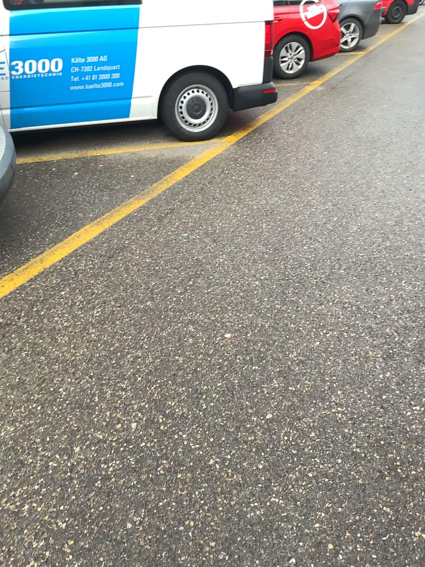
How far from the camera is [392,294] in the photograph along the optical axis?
8.23ft

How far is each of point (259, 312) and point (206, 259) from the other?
0.61 meters

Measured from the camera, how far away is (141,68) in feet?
14.0

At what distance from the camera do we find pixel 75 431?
179 centimetres

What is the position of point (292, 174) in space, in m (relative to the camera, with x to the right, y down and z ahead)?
(0.68, -0.87, 3.99)

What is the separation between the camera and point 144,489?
1586mm

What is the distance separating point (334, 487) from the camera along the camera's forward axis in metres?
1.58

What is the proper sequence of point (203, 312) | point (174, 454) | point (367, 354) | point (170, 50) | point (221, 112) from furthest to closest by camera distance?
point (221, 112), point (170, 50), point (203, 312), point (367, 354), point (174, 454)

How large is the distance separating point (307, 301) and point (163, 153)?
8.55 feet

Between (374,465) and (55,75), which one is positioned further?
(55,75)

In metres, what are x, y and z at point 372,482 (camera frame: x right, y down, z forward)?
(0.54, 0.70, 1.60)

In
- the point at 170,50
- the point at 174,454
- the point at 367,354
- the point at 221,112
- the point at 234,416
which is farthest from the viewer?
the point at 221,112

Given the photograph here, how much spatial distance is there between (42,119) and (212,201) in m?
1.85

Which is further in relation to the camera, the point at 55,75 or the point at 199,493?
the point at 55,75

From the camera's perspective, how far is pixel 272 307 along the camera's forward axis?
8.02 ft

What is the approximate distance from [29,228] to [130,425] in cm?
192

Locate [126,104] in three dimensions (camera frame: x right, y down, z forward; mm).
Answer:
(-793, -1607, 4367)

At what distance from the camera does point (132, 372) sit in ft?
6.75

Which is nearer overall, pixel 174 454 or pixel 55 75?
pixel 174 454

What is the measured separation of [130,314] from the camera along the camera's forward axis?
2.41 metres

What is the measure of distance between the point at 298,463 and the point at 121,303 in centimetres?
125

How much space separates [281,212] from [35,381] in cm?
208

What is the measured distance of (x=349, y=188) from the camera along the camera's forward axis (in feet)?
12.2
